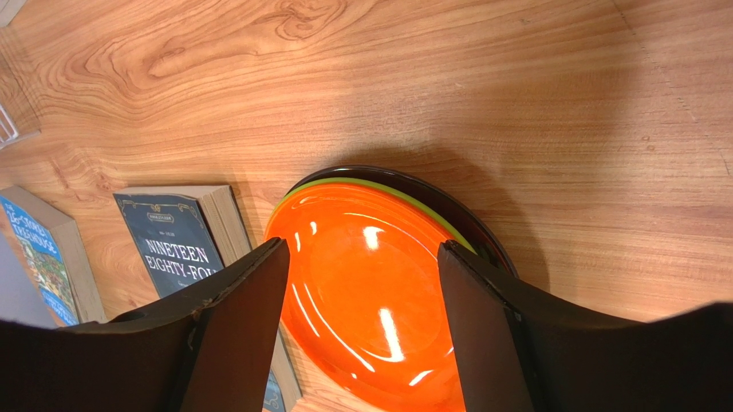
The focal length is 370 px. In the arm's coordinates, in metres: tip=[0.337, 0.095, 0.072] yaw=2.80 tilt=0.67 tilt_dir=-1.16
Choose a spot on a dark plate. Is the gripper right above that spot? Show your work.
Dark plate: at (413, 186)
Going straight down, the gripper lands at: (388, 221)
Gap right in the picture ≈ 0.005 m
Gap up in the picture ≈ 0.012 m
Picture right, in the arm's axes = (cos(yaw), sin(yaw)) = (cos(2.80), sin(2.80)) = (-0.942, 0.335)
Picture up, in the arm's axes = (-sin(yaw), cos(yaw)) = (-0.335, -0.942)
Move = gap right × picture right + gap up × picture up = 0.005 × (-0.942, 0.335) + 0.012 × (-0.335, -0.942) = (-0.009, -0.010) m
Goal = tip + move = (0.337, 0.095) + (-0.009, -0.010) = (0.328, 0.085) m
Distance to move = √((-0.009)² + (-0.010)²) = 0.013 m
Lined up (within 0.02 m)? 0.013 < 0.02, so yes
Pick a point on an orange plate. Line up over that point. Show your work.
Orange plate: at (365, 319)
Going straight down, the gripper lands at: (388, 221)
Gap right in the picture ≈ -0.019 m
Gap up in the picture ≈ -0.072 m
Picture right, in the arm's axes = (cos(yaw), sin(yaw)) = (cos(2.80), sin(2.80)) = (-0.942, 0.335)
Picture up, in the arm's axes = (-sin(yaw), cos(yaw)) = (-0.335, -0.942)
Move = gap right × picture right + gap up × picture up = -0.019 × (-0.942, 0.335) + (-0.072) × (-0.335, -0.942) = (0.042, 0.061) m
Goal = tip + move = (0.337, 0.095) + (0.042, 0.061) = (0.379, 0.156) m
Distance to move = √(0.042² + 0.061²) = 0.074 m
Lined up before moving (within 0.02 m)? 0.074 ≥ 0.02, so no
